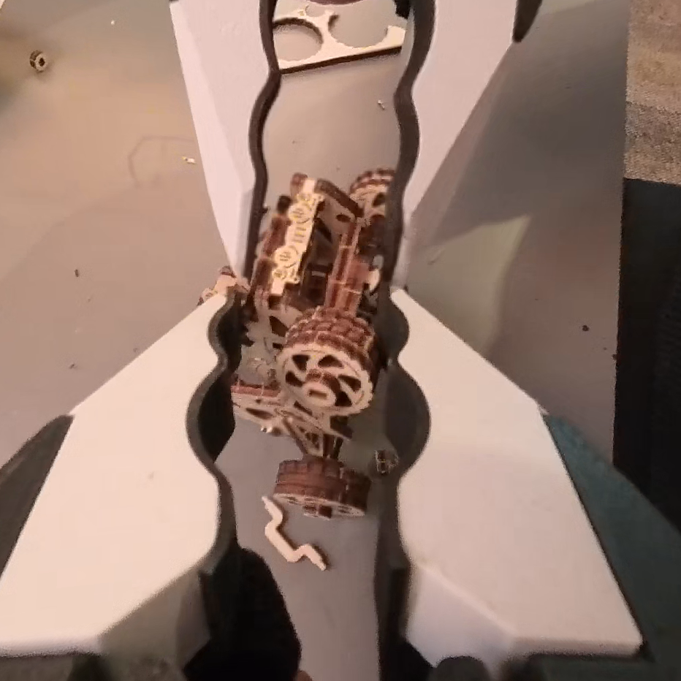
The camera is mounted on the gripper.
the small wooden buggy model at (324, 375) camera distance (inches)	5.2
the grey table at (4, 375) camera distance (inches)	8.8
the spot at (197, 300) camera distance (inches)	9.7
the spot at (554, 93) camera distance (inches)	12.3
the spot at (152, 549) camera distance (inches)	2.8
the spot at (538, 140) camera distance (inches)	11.7
